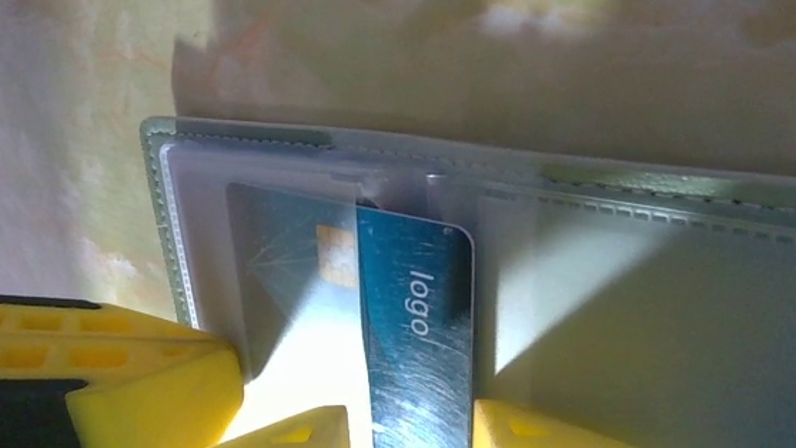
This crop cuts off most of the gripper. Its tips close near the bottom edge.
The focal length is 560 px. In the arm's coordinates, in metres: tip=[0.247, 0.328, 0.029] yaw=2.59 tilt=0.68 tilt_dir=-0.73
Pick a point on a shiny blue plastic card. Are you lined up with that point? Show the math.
Shiny blue plastic card: pixel (420, 311)
Going straight down, the gripper lands at: (429, 413)
Error right in the image: about -0.001 m
Error up in the image: about 0.019 m
Image right, in the arm's axes = (cos(yaw), sin(yaw)) = (cos(2.59), sin(2.59)) = (-0.852, 0.524)
Image up, in the arm's axes = (-sin(yaw), cos(yaw)) = (-0.524, -0.852)
Move = error right * image right + error up * image up = -0.001 * (-0.852, 0.524) + 0.019 * (-0.524, -0.852) = (-0.009, -0.017) m
New position = tip + move = (0.247, 0.328) + (-0.009, -0.017) = (0.238, 0.311) m
Distance to move = sqrt((-0.009)^2 + (-0.017)^2) = 0.019 m
Lined up (within 0.02 m)? 0.019 < 0.02, so yes
